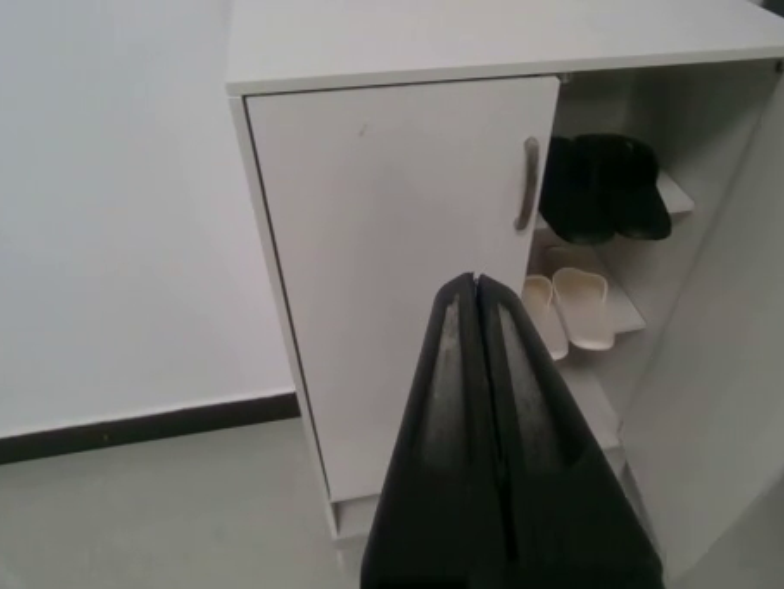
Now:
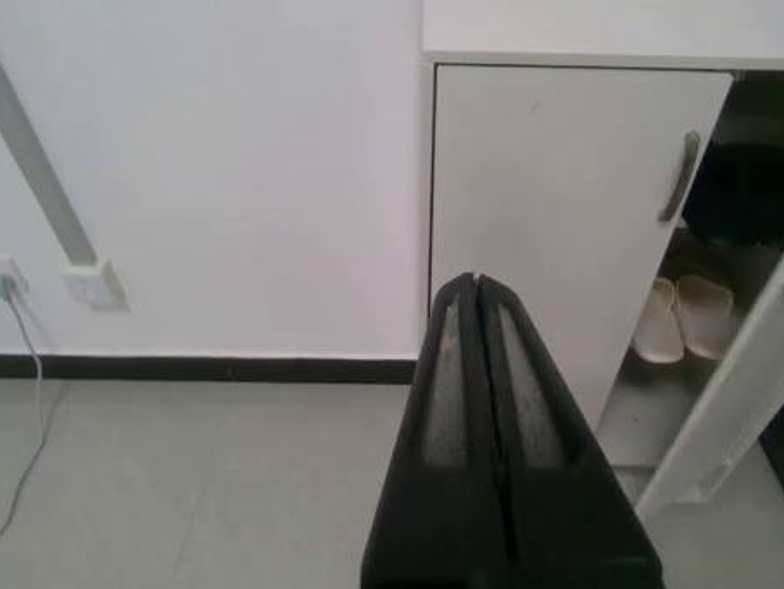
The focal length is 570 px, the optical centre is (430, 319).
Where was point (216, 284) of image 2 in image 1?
[68, 346]
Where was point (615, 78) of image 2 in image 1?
[441, 92]
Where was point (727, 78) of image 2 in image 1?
[555, 81]
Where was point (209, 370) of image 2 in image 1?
[80, 440]
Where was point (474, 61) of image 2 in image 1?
[283, 89]
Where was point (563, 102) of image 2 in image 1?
[391, 122]
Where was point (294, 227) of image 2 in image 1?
[145, 273]
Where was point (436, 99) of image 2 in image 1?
[249, 133]
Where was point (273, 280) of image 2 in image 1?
[134, 333]
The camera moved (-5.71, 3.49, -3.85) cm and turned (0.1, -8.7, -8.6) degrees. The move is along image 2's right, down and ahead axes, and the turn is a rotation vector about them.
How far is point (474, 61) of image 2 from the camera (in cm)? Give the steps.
Match in image 1: (283, 89)
Lens distortion: small
Without the rotation = (283, 89) rotated by (-0.1, 8.7, 8.6) degrees = (407, 83)
Shift in x = 407 - 474 = -67 px
Pixels from centre = 407 - 430 = -23 px
Depth = (focal length * move right - pixels from centre * move ahead) / shift = (570 * (-5.71) - (-23) * (-3.85)) / (-67) = (-3254.7 - 88.55) / (-67) = -3343.25 / (-67) = 49.9 cm
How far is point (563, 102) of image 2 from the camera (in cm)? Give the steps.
Match in image 1: (391, 122)
Lens distortion: small
Without the rotation = (391, 122) rotated by (-0.1, 8.7, 8.6) degrees = (507, 125)
Shift in x = 507 - 563 = -56 px
Pixels from centre = 507 - 430 = 77 px
Depth = (focal length * move right - pixels from centre * move ahead) / shift = (570 * (-5.71) - 77 * (-3.85)) / (-56) = (-3254.7 - (-296.45)) / (-56) = -2958.25 / (-56) = 52.8 cm
